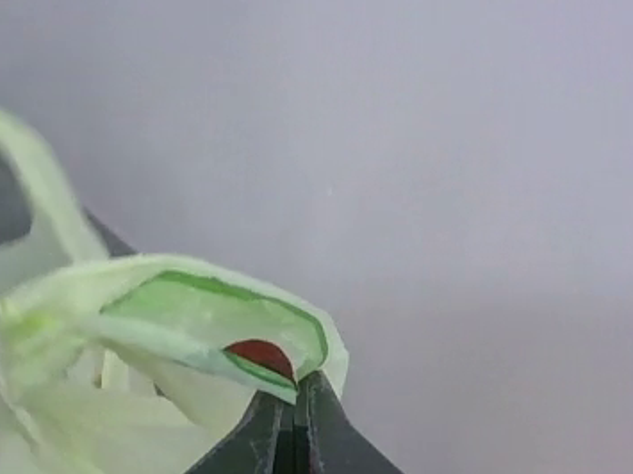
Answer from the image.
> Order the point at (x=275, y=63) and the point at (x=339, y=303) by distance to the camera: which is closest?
The point at (x=275, y=63)
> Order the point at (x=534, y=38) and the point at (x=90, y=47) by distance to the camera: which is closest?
The point at (x=534, y=38)
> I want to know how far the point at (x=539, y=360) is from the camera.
52.8 centimeters
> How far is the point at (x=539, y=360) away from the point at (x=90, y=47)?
41.1 centimeters
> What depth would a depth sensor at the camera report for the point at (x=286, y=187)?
52.7 centimeters
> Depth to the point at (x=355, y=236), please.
52.7 centimeters
